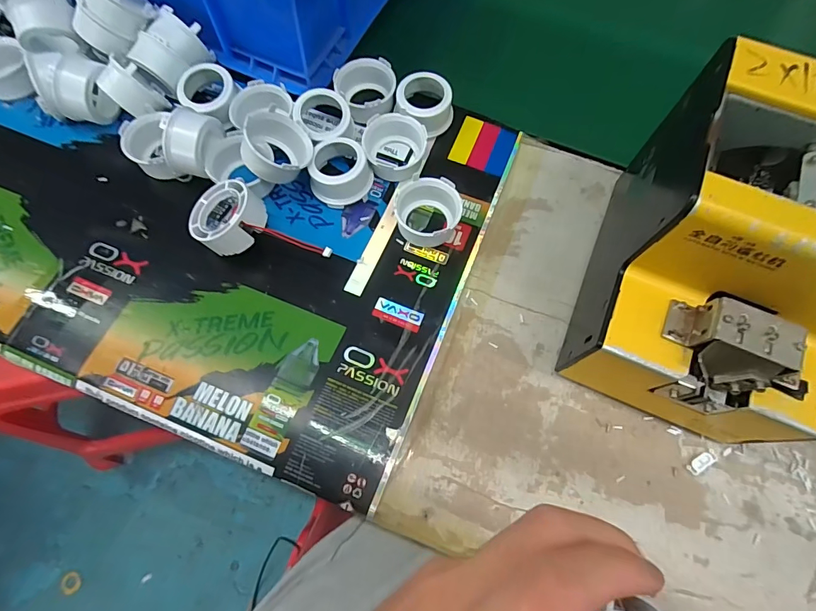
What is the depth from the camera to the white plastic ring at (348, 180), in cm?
35.6
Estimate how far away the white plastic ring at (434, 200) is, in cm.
34.8
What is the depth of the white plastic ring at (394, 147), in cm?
36.7
